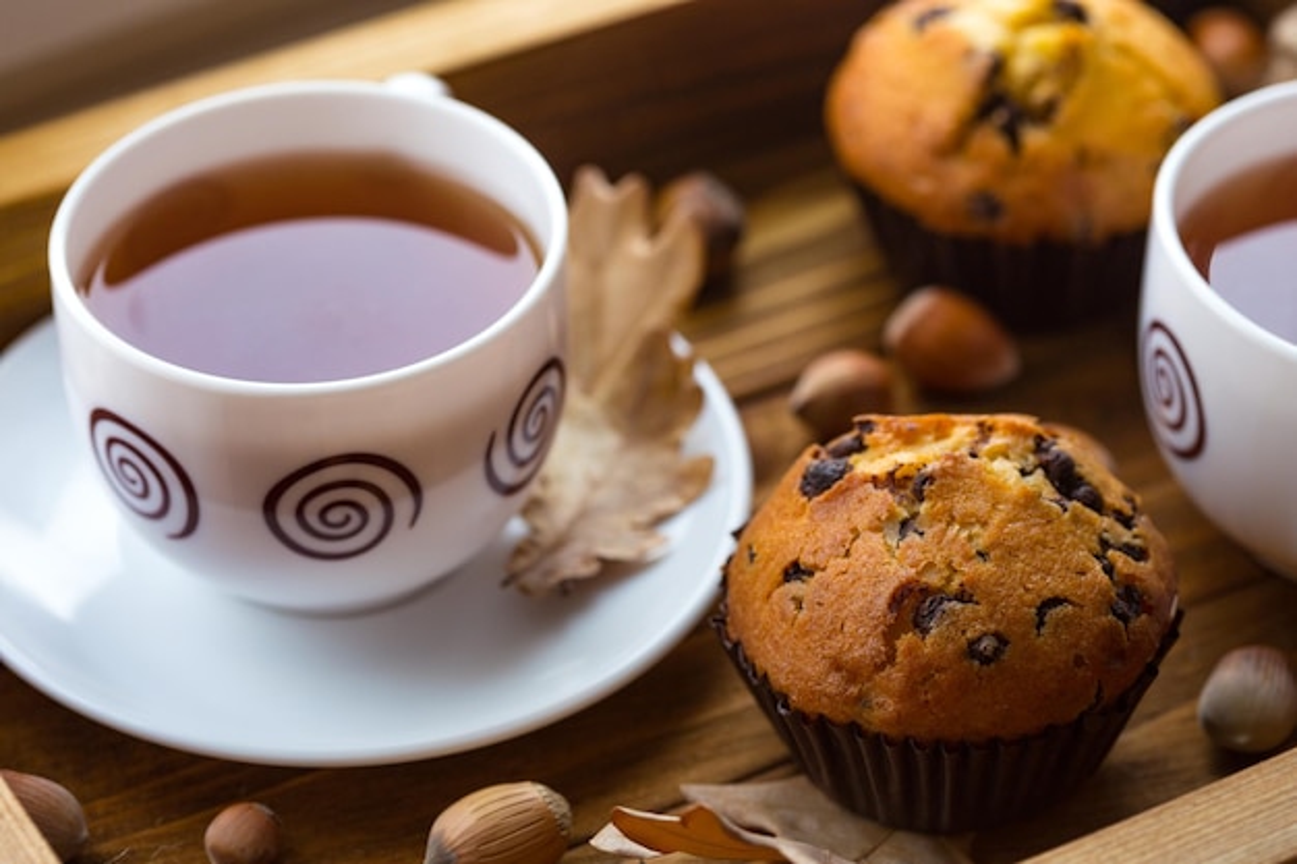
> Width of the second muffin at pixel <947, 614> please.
6.9cm
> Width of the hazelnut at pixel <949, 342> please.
1.9cm
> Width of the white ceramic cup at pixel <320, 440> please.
8.4cm
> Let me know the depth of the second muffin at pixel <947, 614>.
41.5cm
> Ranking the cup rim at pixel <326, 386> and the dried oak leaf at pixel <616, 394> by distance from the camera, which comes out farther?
the dried oak leaf
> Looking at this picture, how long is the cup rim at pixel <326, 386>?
8.4cm
